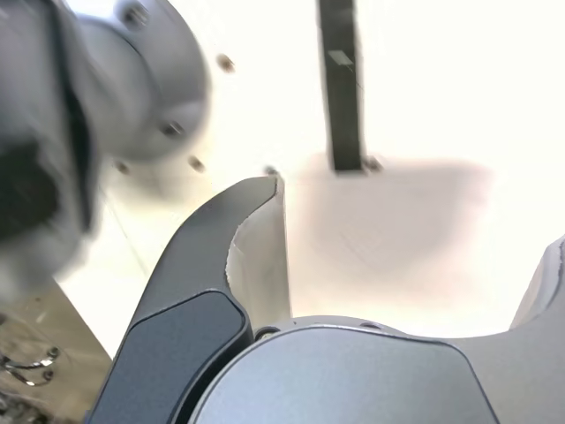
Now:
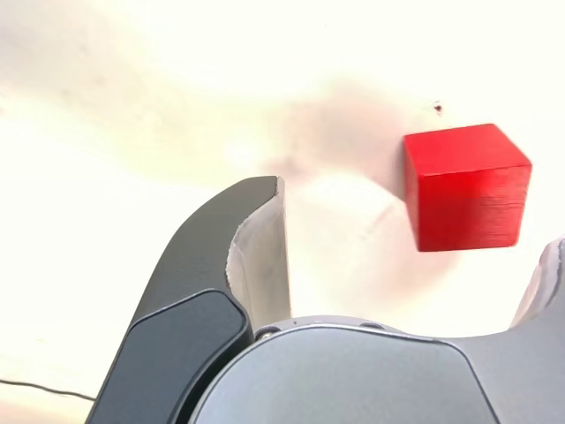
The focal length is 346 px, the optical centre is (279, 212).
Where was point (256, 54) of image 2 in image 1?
[511, 289]
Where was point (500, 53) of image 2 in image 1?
out of view
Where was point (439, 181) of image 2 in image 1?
out of view
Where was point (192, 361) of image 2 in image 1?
on the gripper
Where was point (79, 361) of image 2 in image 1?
out of view
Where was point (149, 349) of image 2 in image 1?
on the gripper
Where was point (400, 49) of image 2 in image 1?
out of view
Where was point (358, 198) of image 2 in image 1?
out of view
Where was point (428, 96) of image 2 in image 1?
out of view
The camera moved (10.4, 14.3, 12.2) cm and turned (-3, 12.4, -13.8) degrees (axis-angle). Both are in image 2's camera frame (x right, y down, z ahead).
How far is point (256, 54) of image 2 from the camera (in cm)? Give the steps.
Same point in image 1: (511, 289)
Lens distortion: small
With the camera's turn undone = (511, 289) rotated by (3, -12.4, 13.8) degrees = (394, 302)
Disparity in y = 302 - 54 = 248 px
Pixels from centre = 302 - 212 = 90 px
Depth = (focal length * move down - pixels from centre * move ahead) / disparity = (346 * 14.3 - 90 * 12.2) / 248 = (4947.8 - 1098) / 248 = 3849.8 / 248 = 15.5 cm
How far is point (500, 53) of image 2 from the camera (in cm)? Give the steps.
Same point in image 1: out of view, so can't triangulate
Depth ≈ 14.0 cm
